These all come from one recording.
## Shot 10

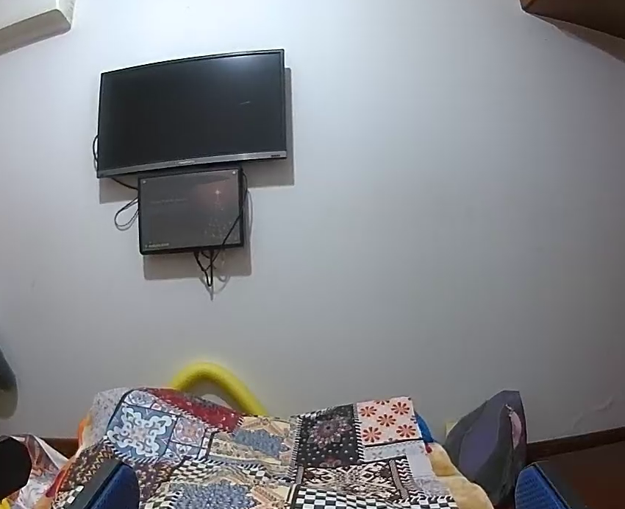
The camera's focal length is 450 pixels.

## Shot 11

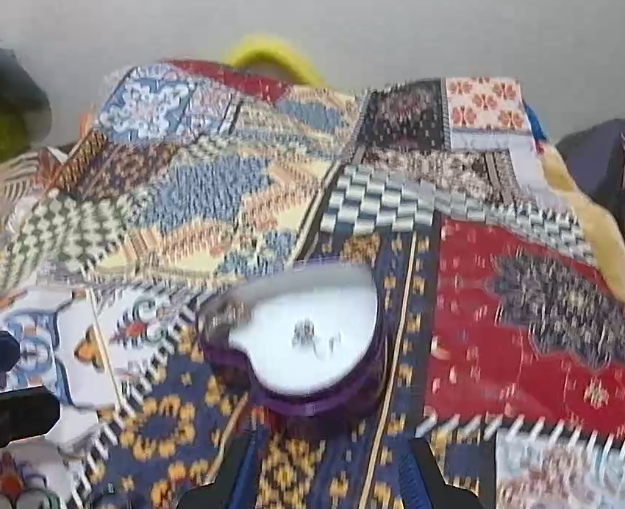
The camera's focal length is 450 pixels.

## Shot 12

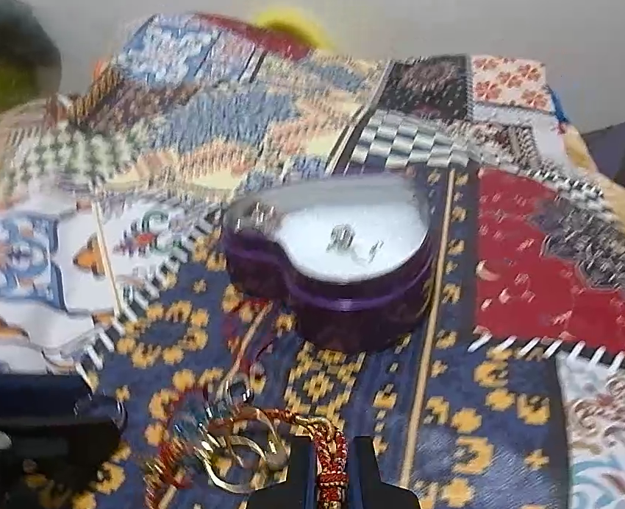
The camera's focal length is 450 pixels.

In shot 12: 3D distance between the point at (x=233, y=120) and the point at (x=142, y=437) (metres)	0.3
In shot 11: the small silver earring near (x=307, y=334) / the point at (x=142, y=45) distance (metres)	1.5
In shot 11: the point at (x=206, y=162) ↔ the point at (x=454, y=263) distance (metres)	0.3
